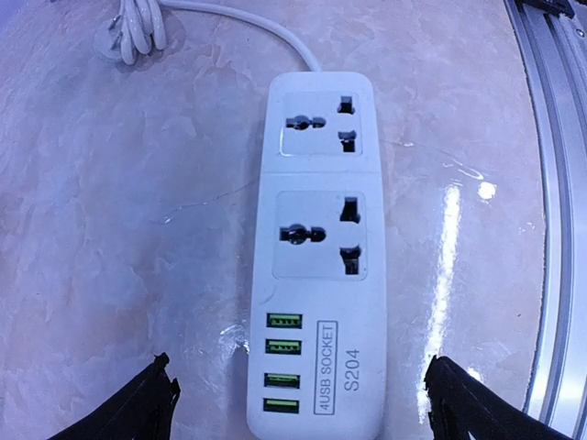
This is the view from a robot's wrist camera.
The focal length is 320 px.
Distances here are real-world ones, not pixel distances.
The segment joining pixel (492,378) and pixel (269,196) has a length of 0.131 meters.
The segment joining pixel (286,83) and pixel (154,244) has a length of 0.103 meters.
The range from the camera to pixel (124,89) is 0.199 meters.
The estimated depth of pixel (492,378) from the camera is 0.119 meters.
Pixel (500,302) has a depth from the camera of 0.129 meters.
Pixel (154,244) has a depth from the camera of 0.157 meters.
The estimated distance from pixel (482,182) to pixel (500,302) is 0.062 meters.
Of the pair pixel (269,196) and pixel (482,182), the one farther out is pixel (482,182).
